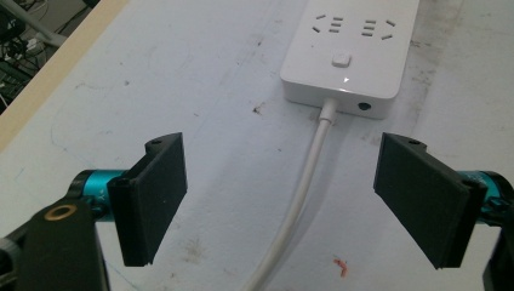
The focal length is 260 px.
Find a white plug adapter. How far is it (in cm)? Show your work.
Pixel: (343, 64)
Opposite edges: (294, 38), (404, 61)
Span in the image = √((404 − 294)² + (61 − 38)²) = 112 px
Real span ≈ 8.5 cm
Distance from the camera = focal length × real span / span in the image = 260 × 8.5 / 112 = 19.7 cm
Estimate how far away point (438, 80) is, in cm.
20.6
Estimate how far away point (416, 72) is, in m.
0.21
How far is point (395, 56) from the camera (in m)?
0.19
